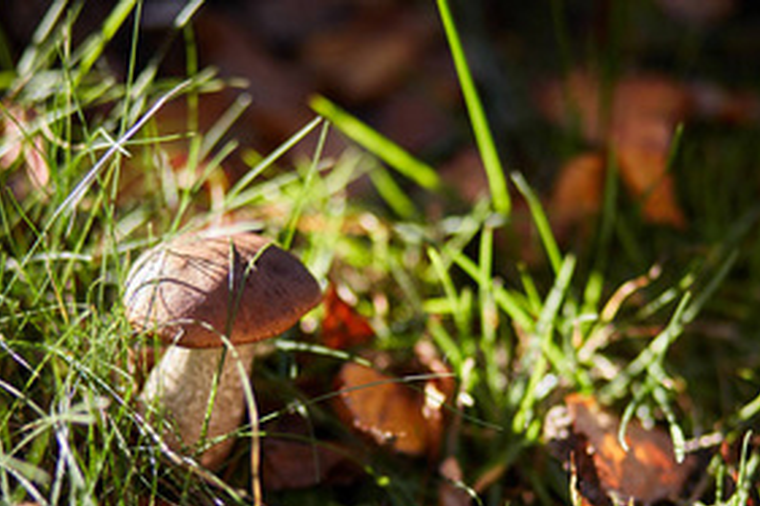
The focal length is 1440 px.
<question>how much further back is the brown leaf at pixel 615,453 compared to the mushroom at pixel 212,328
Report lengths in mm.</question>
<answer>63</answer>
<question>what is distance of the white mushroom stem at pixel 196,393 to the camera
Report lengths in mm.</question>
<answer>449</answer>
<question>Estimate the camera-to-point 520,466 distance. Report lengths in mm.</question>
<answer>489</answer>
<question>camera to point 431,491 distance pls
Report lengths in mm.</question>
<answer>489</answer>
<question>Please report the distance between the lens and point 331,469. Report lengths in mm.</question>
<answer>483</answer>
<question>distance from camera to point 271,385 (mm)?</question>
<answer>482</answer>
